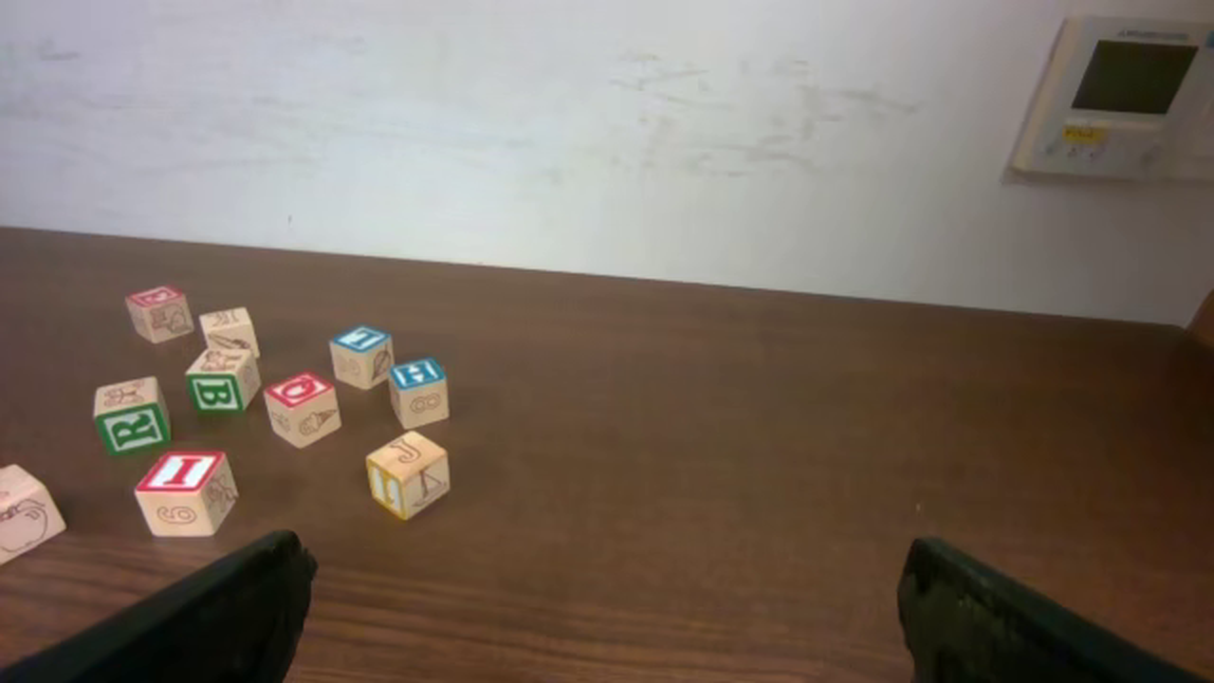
How about the beige block @ (x=410, y=473), does it exceed 0.02 m across? (Y/N)
Answer: Y
Checking: how far is the wall-mounted control panel @ (x=1120, y=95) from my camera right now? Measure in metres. Leave out the unit.
Answer: 0.51
How far does the camera sit from the beige block @ (x=410, y=473)? Measure in metres. Leave out the unit.
Answer: 0.31
